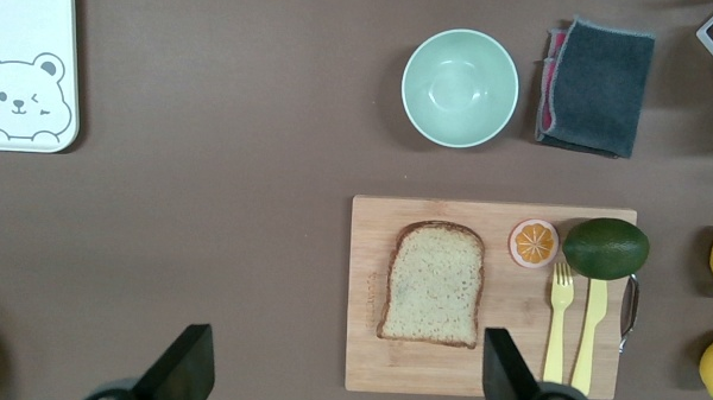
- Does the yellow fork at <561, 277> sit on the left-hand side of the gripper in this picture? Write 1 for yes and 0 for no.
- 0
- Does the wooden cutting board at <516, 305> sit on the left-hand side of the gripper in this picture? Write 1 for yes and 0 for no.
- 0
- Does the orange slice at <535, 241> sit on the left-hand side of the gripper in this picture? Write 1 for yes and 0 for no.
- 0
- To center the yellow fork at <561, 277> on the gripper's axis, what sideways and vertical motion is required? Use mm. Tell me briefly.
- Shift 219 mm right and 103 mm down.
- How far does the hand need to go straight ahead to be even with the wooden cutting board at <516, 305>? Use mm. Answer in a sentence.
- The along-axis distance from the fingertips to the wooden cutting board at <516, 305> works out to 360 mm.
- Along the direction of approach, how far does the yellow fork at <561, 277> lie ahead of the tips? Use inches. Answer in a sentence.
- The fingertips would draw level with the yellow fork at <561, 277> after a forward move of 13.9 in.
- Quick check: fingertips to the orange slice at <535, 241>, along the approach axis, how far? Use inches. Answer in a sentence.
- Depth-wise, along the approach, the orange slice at <535, 241> lies in front of the fingers by 14.0 in.
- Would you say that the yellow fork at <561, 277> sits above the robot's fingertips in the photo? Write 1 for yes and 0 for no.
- 1.
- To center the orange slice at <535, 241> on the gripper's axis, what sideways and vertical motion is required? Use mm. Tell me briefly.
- Move the gripper 188 mm right and 62 mm down.
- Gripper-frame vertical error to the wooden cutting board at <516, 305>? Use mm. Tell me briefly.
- The gripper should go 141 mm down.
